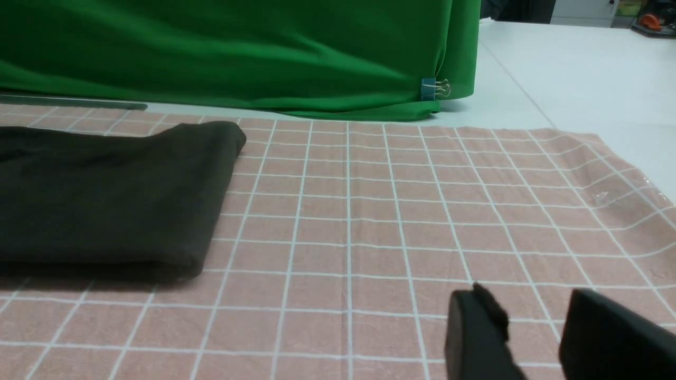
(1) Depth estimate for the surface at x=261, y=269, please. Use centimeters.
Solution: 36.9 cm
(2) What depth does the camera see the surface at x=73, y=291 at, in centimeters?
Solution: 34.3 cm
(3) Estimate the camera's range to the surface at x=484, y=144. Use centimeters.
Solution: 57.2 cm
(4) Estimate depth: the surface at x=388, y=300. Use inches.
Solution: 13.7 in
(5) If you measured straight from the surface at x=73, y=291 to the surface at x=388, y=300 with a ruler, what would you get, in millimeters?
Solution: 225 mm
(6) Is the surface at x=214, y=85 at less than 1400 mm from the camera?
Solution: yes
